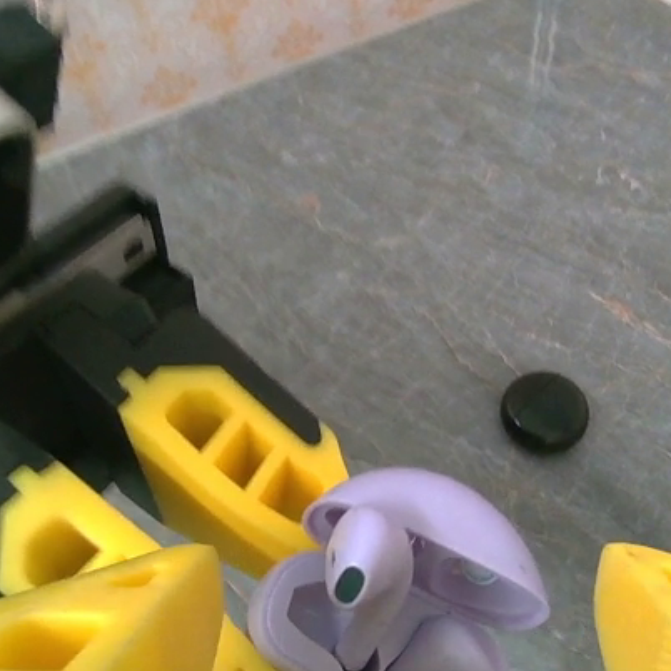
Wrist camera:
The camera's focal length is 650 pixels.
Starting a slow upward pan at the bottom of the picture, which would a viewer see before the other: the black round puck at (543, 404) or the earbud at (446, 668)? the earbud
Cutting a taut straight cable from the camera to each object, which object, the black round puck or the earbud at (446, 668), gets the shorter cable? the earbud
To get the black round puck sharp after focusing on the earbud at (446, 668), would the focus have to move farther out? yes
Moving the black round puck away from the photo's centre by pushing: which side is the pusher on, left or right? left
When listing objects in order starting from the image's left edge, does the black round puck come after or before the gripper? after
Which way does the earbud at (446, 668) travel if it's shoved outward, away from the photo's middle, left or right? right
